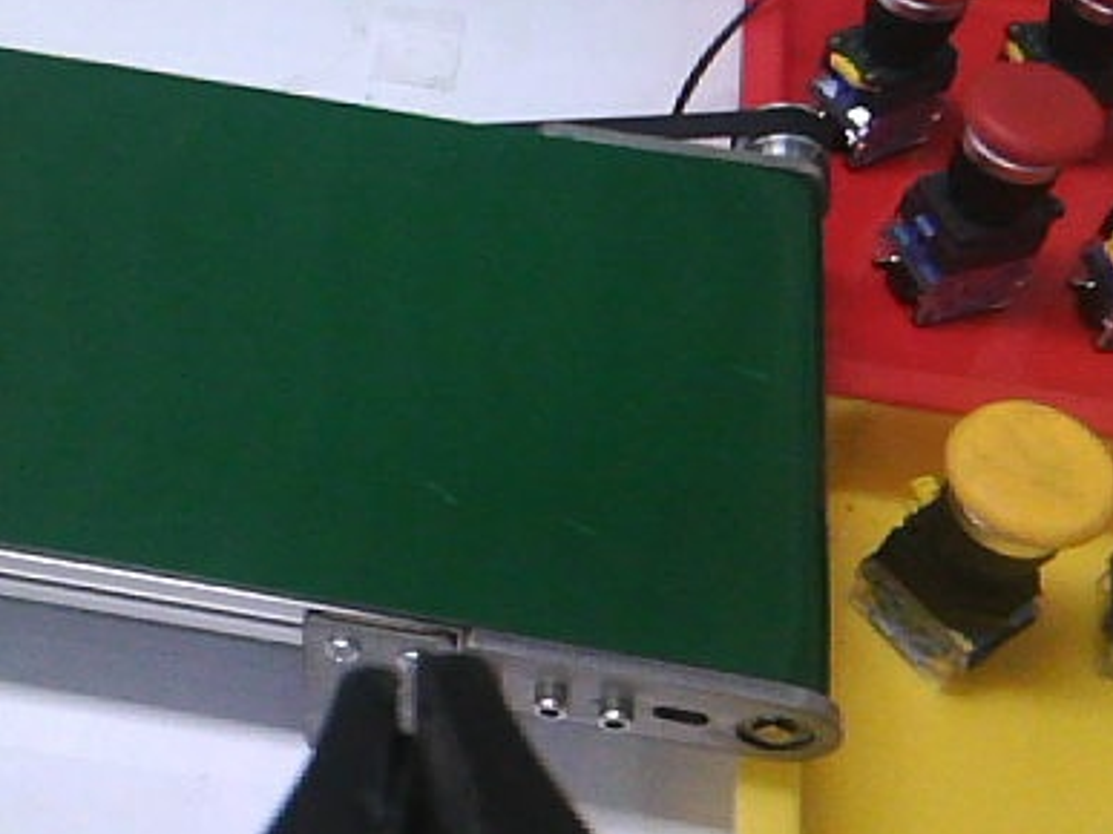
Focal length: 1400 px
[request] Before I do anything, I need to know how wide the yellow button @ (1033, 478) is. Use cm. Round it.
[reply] It's about 4 centimeters across.
